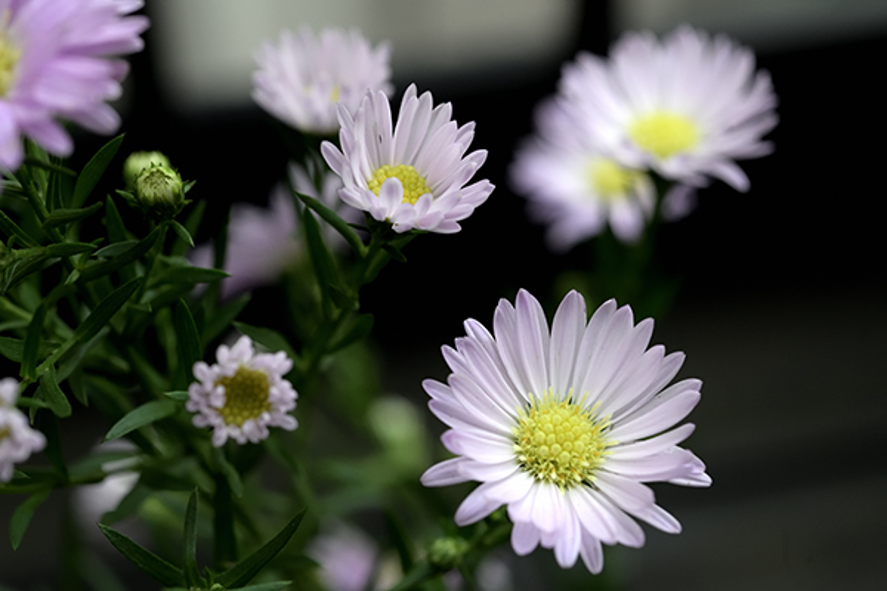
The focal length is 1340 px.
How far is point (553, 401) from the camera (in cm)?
14.8
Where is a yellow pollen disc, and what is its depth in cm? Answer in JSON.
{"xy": [561, 441], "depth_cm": 14.4}
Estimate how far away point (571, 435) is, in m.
0.14
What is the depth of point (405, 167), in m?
0.14
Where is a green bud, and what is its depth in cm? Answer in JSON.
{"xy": [160, 191], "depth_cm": 13.8}
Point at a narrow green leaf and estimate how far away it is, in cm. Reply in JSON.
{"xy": [191, 544], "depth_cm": 14.0}
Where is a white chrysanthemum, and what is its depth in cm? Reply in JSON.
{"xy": [563, 427], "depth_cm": 14.6}
